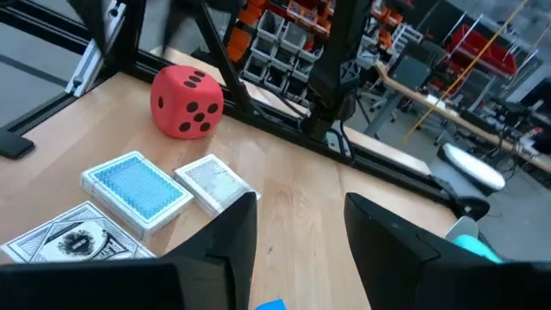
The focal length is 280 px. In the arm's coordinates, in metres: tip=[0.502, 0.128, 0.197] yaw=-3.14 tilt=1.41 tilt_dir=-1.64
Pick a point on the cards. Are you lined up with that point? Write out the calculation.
Cards: at (138, 186)
Where the gripper would land if it went straight down: below the image
Gap right in the image ≈ -0.102 m
Gap up in the image ≈ 0.144 m
Image right, in the arm's axes = (cos(yaw), sin(yaw)) = (cos(-3.14), sin(-3.14)) = (-1.000, -0.002)
Image up, in the arm's axes = (-sin(yaw), cos(yaw)) = (0.002, -1.000)
Move = gap right * image right + gap up * image up = -0.102 * (-1.000, -0.002) + 0.144 * (0.002, -1.000) = (0.102, -0.144) m
Goal = tip + move = (0.502, 0.128) + (0.102, -0.144) = (0.604, -0.016) m
Length of the move = sqrt(0.102^2 + (-0.144)^2) = 0.176 m
Lined up (within 0.02 m)? 0.176 >= 0.02, so no
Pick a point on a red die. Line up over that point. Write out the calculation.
Red die: at (187, 102)
Where the gripper would land if it went straight down: below the image
Gap right in the image ≈ -0.097 m
Gap up in the image ≈ 0.260 m
Image right, in the arm's axes = (cos(yaw), sin(yaw)) = (cos(-3.14), sin(-3.14)) = (-1.000, -0.002)
Image up, in the arm's axes = (-sin(yaw), cos(yaw)) = (0.002, -1.000)
Move = gap right * image right + gap up * image up = -0.097 * (-1.000, -0.002) + 0.260 * (0.002, -1.000) = (0.098, -0.260) m
Goal = tip + move = (0.502, 0.128) + (0.098, -0.260) = (0.600, -0.132) m
Length of the move = sqrt(0.098^2 + (-0.260)^2) = 0.278 m
Lined up already (within 0.02 m)? 0.278 >= 0.02, so no
